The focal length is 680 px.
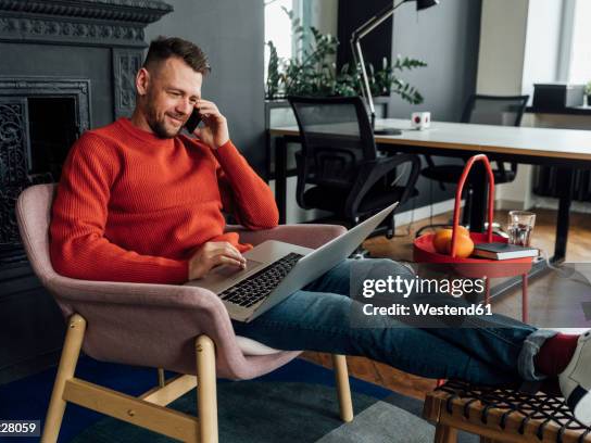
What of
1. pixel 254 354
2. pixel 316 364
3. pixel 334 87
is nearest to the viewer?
pixel 254 354

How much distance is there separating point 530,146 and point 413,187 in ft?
2.05

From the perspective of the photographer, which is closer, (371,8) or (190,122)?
(190,122)

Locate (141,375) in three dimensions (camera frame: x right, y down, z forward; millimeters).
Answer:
(-508, 508, 2246)

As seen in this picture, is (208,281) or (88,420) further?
(88,420)

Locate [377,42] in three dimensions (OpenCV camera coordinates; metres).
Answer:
(0.53, -1.15, 4.38)

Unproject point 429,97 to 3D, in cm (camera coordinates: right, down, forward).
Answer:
(93, -87, 475)

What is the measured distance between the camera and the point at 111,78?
2.32 meters

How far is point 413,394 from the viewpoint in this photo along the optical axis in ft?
7.07

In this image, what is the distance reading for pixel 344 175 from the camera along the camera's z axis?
322 cm

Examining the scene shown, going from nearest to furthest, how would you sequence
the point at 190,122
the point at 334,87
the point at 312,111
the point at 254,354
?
the point at 254,354 → the point at 190,122 → the point at 312,111 → the point at 334,87

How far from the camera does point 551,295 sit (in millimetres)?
1357

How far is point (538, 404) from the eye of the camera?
3.91 ft

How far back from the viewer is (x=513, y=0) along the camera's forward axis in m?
4.95

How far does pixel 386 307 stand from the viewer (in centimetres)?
139

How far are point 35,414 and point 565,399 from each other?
151 cm

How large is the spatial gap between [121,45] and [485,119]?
2667 mm

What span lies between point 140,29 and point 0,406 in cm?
131

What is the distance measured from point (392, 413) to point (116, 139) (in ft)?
3.63

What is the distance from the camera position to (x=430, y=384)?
7.37ft

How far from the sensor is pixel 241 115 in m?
3.24

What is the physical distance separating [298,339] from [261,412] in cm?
64
